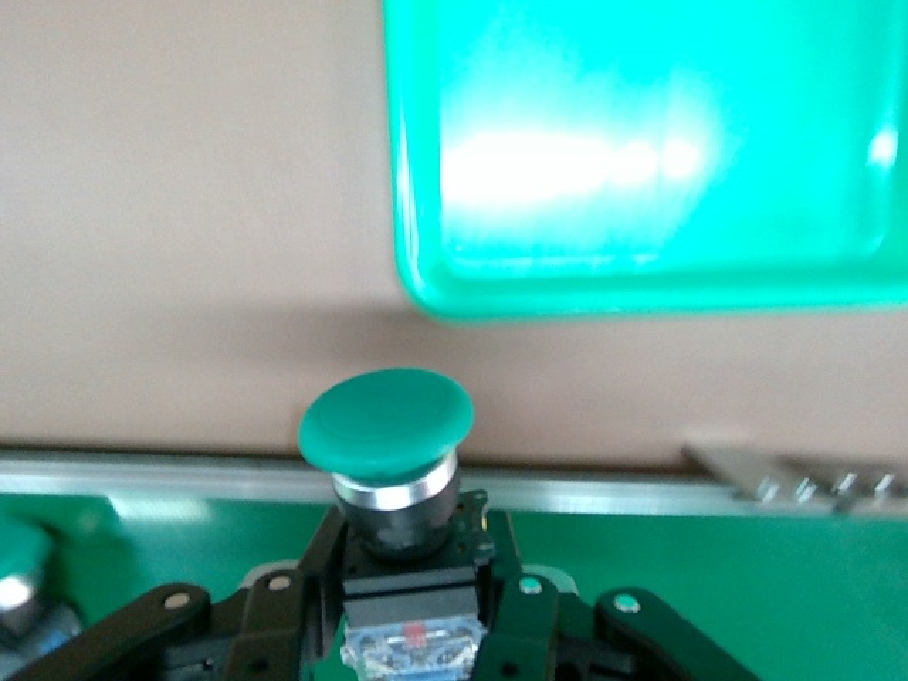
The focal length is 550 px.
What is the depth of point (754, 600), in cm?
25.8
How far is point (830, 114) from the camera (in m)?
0.253
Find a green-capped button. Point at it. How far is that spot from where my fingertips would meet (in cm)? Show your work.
Where the fingertips would meet: at (421, 542), depth: about 16.4 cm
Green-capped button: at (383, 424), depth: about 12.7 cm
Ahead = object depth - fingertip depth = 12.7 - 16.4 = -3.7 cm
Right of the fingertips: about -0.6 cm
Down from the fingertips: about -4.1 cm
Distance = sqrt(ahead^2 + right^2 + down^2) = sqrt((-3.7)^2 + (-0.6)^2 + (-4.1)^2) = 5.6 cm
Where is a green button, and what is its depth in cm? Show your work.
Position in the image: (26, 545)
Edges: (25, 522), (25, 575)
Apparent size = 575 - 522 = 53 px
Real size: about 2.2 cm
Distance from the camera = focal length * real size / apparent size = 550 * 2.2 / 53 = 22.8 cm
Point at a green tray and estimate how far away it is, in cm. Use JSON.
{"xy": [657, 155], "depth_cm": 25.9}
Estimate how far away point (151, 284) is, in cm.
27.5
